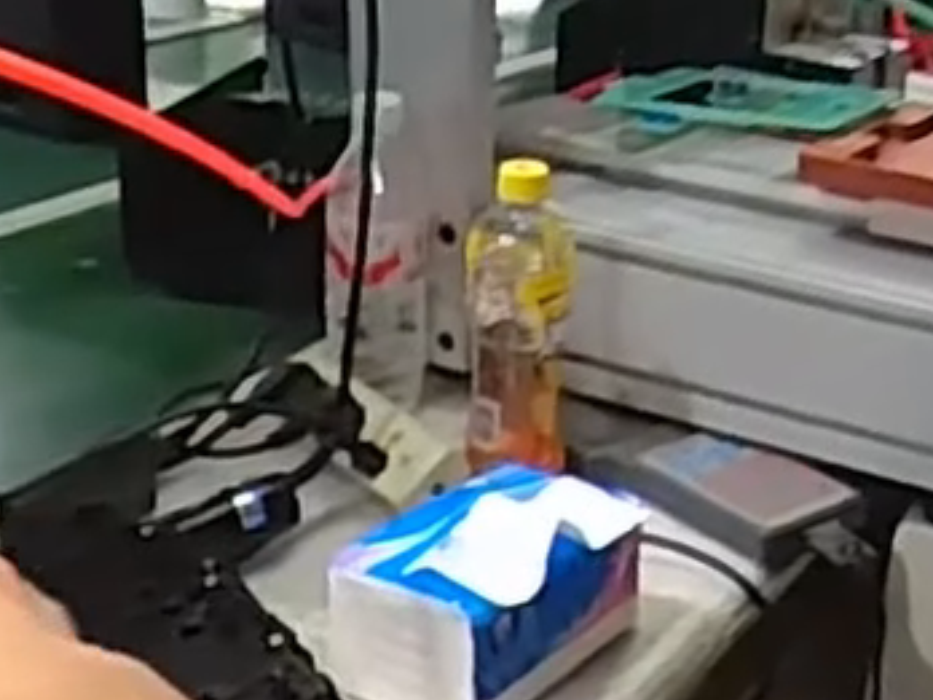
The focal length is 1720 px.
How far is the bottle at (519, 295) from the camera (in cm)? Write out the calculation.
Opposite edges: (519, 157), (519, 463)
True size ≈ 19.5 cm
Apparent size = 463 − 157 = 306 px
Distance = focal length × true size / apparent size = 1720 × 19.5 / 306 = 109.6 cm
